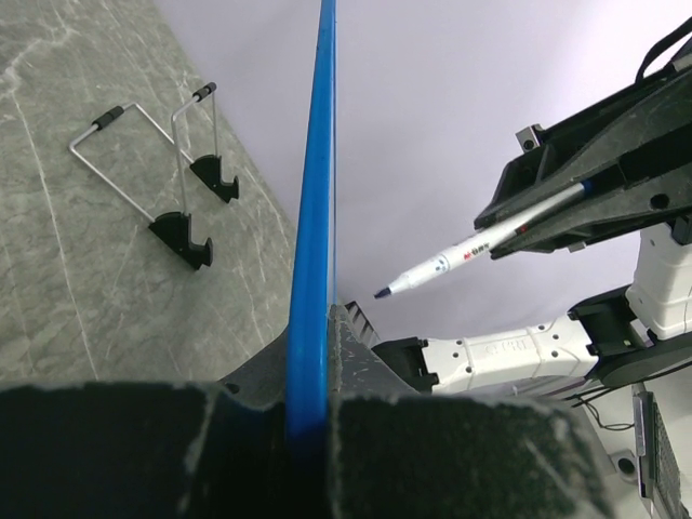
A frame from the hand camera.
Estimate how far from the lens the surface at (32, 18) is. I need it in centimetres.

About 44.2 centimetres from the camera.

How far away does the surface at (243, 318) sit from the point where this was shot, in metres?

Somewhere near 0.506 metres.

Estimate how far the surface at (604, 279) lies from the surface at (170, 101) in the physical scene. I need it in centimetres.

I'd say 74.8 centimetres.

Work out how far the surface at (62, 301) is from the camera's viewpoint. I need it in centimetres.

The depth is 32.1 centimetres.

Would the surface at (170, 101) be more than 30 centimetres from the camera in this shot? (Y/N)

Y.

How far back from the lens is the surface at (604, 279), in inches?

28.1 inches, roughly.

